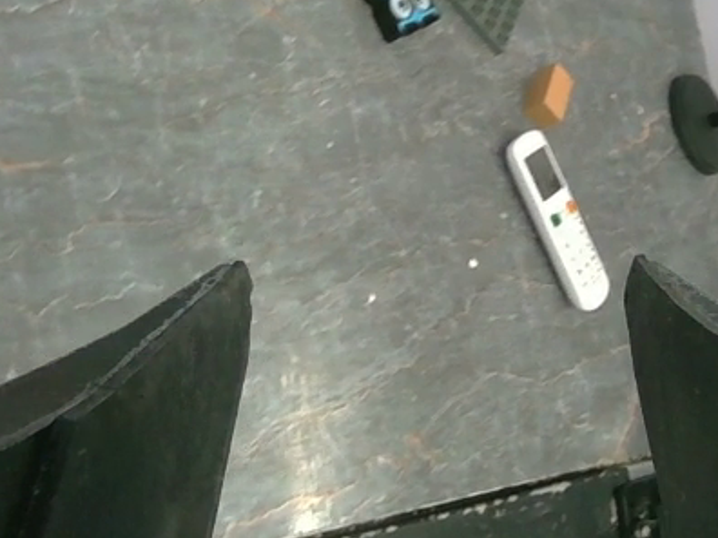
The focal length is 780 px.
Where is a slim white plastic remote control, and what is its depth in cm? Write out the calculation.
Position in the image: (532, 160)
Opposite edges: (520, 136), (597, 307)
Apparent span = √((597 − 520)² + (307 − 136)²) = 188 px
Physical span ≈ 14.8 cm
Distance = focal length × physical span ÷ apparent span = 780 × 14.8 ÷ 188 = 61.4 cm
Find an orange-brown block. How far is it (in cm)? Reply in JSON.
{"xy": [548, 93], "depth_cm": 62.7}
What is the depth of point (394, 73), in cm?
53.8
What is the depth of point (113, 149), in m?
0.379
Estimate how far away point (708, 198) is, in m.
0.849
